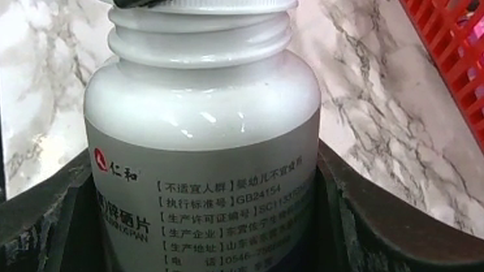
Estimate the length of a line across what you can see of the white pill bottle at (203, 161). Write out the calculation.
Real size ≈ 4.7 cm
Edge pixels: (94, 178), (317, 145)
Apparent size = sqrt((317 - 94)^2 + (178 - 145)^2) = 225 px
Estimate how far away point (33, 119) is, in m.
0.413
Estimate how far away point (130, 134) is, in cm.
9.5
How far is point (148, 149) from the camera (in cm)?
9.4
